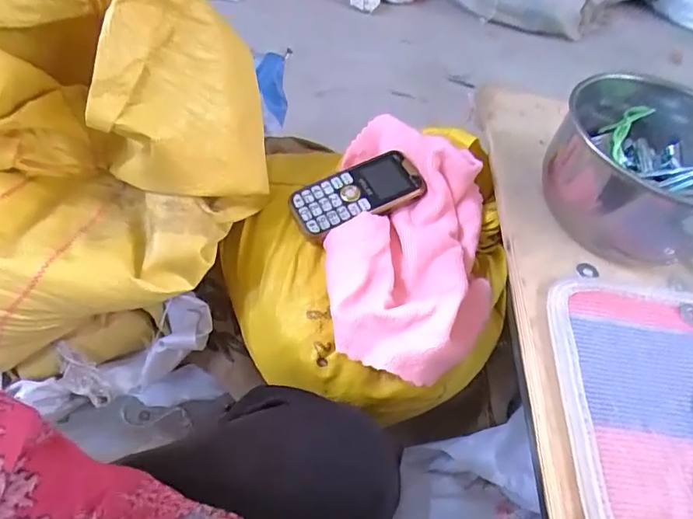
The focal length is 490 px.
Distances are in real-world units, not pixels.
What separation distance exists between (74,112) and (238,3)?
62.25 inches

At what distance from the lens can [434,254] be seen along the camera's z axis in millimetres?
464

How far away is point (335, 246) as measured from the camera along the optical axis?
17.55 inches

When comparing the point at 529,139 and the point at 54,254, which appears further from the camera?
the point at 529,139

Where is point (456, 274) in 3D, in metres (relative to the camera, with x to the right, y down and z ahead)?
(0.095, 0.013, 0.426)

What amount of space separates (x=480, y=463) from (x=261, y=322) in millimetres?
253

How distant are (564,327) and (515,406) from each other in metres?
0.171

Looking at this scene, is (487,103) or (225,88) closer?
(225,88)

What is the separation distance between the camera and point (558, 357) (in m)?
0.351

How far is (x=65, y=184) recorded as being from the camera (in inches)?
18.08

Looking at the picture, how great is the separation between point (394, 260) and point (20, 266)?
0.999ft

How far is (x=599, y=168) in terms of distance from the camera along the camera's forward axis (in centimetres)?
40.3

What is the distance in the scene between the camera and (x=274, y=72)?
762 mm

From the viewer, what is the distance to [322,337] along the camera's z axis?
43.1 cm

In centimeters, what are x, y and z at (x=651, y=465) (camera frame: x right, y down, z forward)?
(18.9, 12.7, 30.6)

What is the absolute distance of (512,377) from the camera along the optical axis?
1.660 ft

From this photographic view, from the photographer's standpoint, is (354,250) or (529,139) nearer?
(354,250)

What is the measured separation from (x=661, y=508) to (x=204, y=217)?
1.259 ft

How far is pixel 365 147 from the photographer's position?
0.519 metres

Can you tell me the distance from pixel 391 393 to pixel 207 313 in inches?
8.07

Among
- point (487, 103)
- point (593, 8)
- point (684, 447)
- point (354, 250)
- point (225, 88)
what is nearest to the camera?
point (684, 447)

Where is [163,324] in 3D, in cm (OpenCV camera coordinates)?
(-19.1, 6.8, 51.6)

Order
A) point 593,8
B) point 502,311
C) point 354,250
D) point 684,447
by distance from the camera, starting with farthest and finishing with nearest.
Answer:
1. point 593,8
2. point 502,311
3. point 354,250
4. point 684,447
